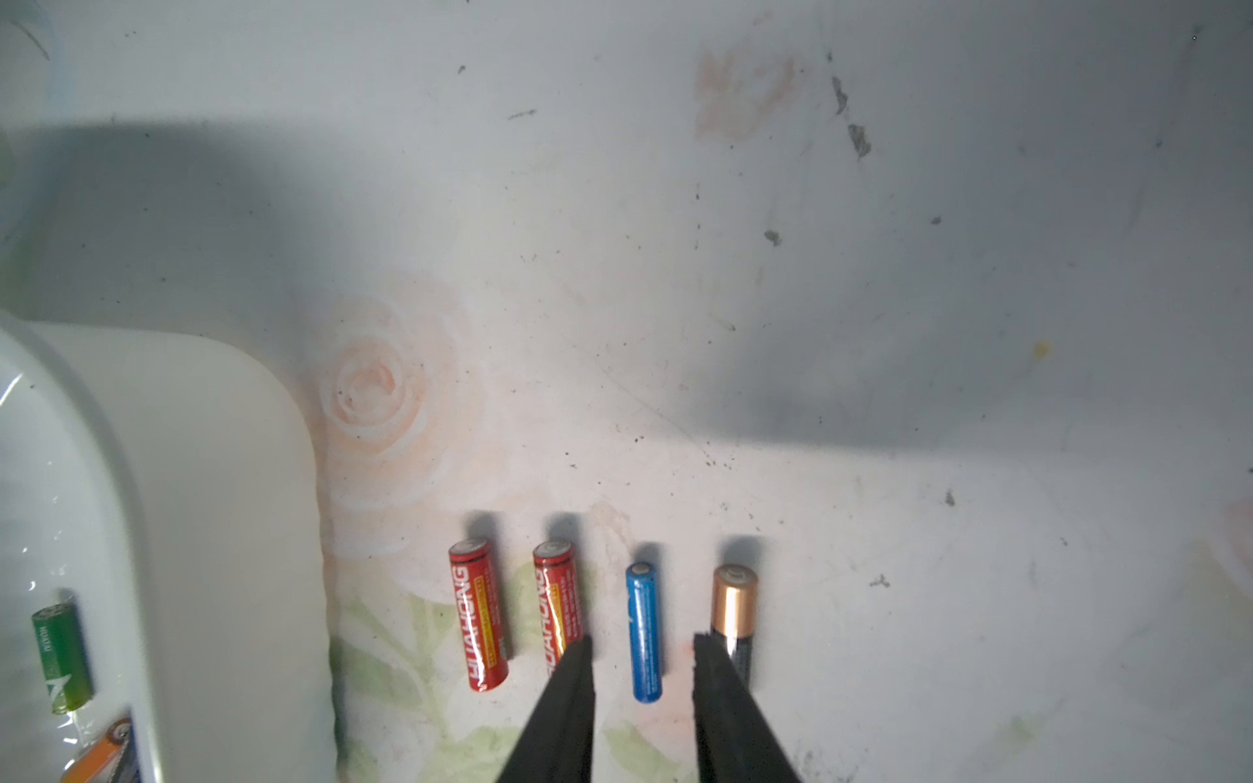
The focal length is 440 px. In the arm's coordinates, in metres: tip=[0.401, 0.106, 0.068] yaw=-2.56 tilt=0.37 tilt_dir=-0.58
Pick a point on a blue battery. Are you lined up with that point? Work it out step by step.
Blue battery: at (641, 577)
Going straight down, the gripper lands at: (654, 537)
Gap right in the image ≈ -0.004 m
Gap up in the image ≈ -0.009 m
Image right, in the arm's axes = (cos(yaw), sin(yaw)) = (cos(-2.56), sin(-2.56)) = (-0.836, -0.549)
Image up, in the arm's axes = (-sin(yaw), cos(yaw)) = (0.549, -0.836)
Move = gap right × image right + gap up × image up = -0.004 × (-0.836, -0.549) + (-0.009) × (0.549, -0.836) = (-0.002, 0.010) m
Goal = tip + move = (0.401, 0.106) + (-0.002, 0.010) = (0.399, 0.116) m
Length of the move = √((-0.002)² + 0.010²) = 0.010 m
Lined up (within 0.02 m)? 0.010 < 0.02, so yes
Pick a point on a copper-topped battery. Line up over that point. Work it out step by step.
Copper-topped battery: at (733, 621)
Going straight down, the gripper lands at: (654, 537)
Gap right in the image ≈ 0.026 m
Gap up in the image ≈ -0.019 m
Image right, in the arm's axes = (cos(yaw), sin(yaw)) = (cos(-2.56), sin(-2.56)) = (-0.836, -0.549)
Image up, in the arm's axes = (-sin(yaw), cos(yaw)) = (0.549, -0.836)
Move = gap right × image right + gap up × image up = 0.026 × (-0.836, -0.549) + (-0.019) × (0.549, -0.836) = (-0.032, 0.002) m
Goal = tip + move = (0.401, 0.106) + (-0.032, 0.002) = (0.369, 0.108) m
Length of the move = √((-0.032)² + 0.002²) = 0.032 m
Lined up already (within 0.02 m)? 0.032 ≥ 0.02, so no
